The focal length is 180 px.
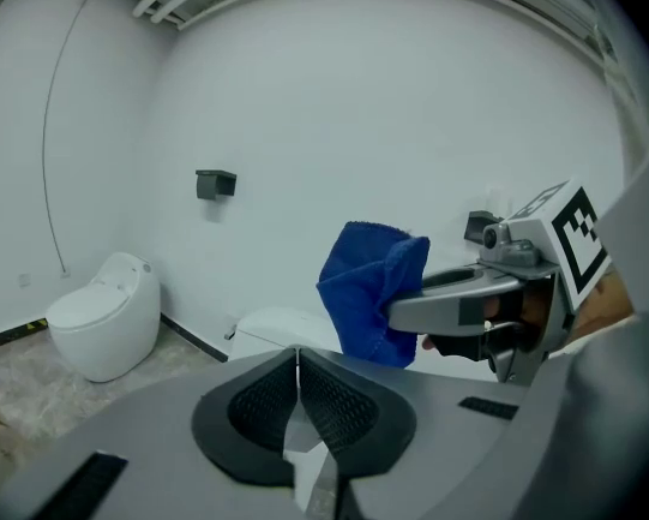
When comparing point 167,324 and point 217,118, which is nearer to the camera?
point 217,118

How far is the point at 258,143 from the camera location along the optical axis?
679 millimetres

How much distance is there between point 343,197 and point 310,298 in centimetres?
42.7

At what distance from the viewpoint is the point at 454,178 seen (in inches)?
21.98

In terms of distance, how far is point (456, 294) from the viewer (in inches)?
4.05

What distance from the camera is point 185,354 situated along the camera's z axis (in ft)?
2.980

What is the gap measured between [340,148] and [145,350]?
1.496 meters

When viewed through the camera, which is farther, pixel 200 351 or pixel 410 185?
pixel 200 351

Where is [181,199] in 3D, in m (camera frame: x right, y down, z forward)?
(-0.812, -0.356, 0.824)

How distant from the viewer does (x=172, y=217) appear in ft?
2.832

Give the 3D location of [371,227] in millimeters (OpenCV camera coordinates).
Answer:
(33, -23, 125)

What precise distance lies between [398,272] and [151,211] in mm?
1510

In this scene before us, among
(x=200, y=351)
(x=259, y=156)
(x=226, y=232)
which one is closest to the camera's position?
(x=259, y=156)

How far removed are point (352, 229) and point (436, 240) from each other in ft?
2.028

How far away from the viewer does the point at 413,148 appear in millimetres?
569

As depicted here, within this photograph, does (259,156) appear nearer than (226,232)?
Yes

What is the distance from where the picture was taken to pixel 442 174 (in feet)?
1.854

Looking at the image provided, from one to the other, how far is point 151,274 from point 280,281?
2.510ft

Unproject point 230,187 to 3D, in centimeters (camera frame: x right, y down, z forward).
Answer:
(-42.4, -33.8, 73.2)

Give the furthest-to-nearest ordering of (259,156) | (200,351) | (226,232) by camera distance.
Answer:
(200,351)
(226,232)
(259,156)

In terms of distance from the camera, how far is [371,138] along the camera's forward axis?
59.2 cm

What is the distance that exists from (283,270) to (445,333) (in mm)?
697

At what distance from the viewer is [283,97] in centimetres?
61.9
